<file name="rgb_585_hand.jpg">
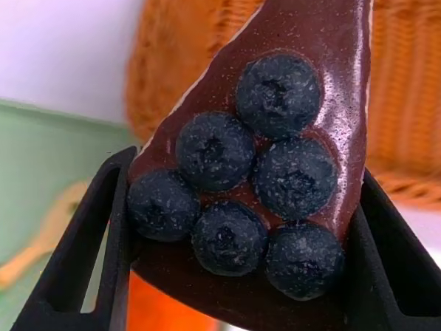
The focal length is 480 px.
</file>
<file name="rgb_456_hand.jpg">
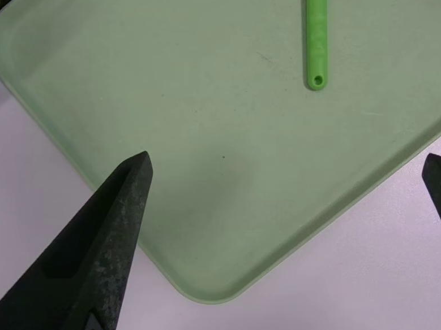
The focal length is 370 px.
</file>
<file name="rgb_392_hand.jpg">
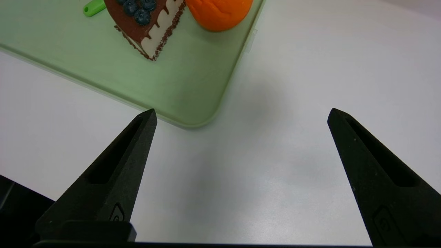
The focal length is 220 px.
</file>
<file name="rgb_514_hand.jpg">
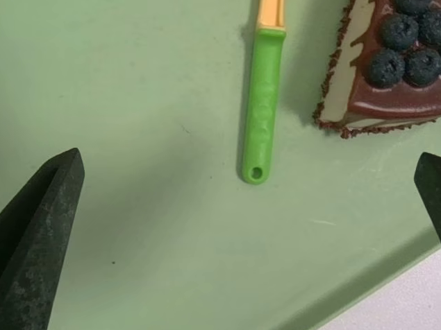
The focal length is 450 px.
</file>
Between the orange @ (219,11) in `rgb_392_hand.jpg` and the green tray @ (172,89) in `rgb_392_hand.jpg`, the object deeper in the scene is the green tray.
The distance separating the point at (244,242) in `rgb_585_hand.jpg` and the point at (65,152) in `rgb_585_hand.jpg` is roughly 10.4 in.
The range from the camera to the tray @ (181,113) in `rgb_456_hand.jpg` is 11.0 in.
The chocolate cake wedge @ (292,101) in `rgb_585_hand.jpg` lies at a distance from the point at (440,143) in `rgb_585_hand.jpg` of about 11.1 in.
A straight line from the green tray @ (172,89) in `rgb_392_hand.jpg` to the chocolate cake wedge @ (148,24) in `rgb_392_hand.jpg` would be 2.9 in long.
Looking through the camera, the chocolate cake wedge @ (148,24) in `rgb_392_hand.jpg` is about 9.0 in away.
